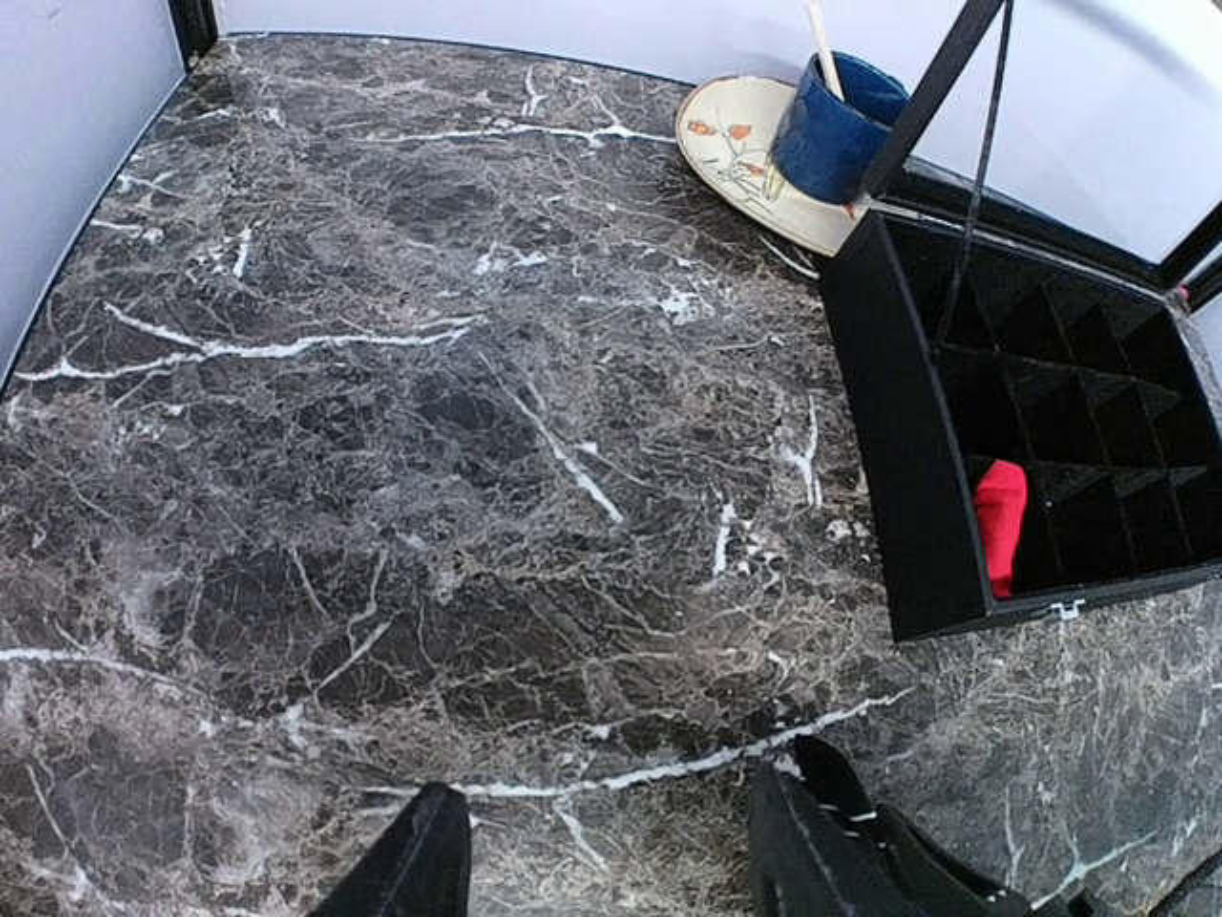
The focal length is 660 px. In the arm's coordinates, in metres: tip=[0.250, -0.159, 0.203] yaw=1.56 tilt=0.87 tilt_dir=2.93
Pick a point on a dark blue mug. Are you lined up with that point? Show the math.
Dark blue mug: pixel (829, 138)
Spot straight below the gripper: (503, 765)
Offset right in the picture ≈ 0.189 m
Offset up in the picture ≈ 0.363 m
Picture right, in the arm's axes = (cos(yaw), sin(yaw)) = (cos(1.56), sin(1.56)) = (0.011, 1.000)
Picture up, in the arm's axes = (-sin(yaw), cos(yaw)) = (-1.000, 0.011)
Move = offset right * picture right + offset up * picture up = 0.189 * (0.011, 1.000) + 0.363 * (-1.000, 0.011) = (-0.361, 0.193) m
Goal = tip + move = (0.250, -0.159) + (-0.361, 0.193) = (-0.111, 0.034) m
Length of the move = sqrt((-0.361)^2 + 0.193^2) = 0.409 m
Lined up (within 0.02 m)? 0.409 >= 0.02, so no
